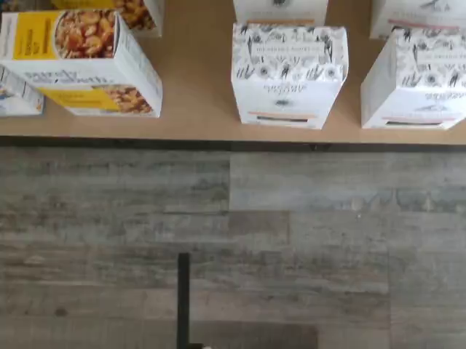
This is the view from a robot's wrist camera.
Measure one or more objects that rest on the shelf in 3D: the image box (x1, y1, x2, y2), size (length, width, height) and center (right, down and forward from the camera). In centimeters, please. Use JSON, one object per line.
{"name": "white patterned box", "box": [232, 24, 349, 129], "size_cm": [12.2, 6.4, 19.2], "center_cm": [6.7, -11.1, 55.9]}

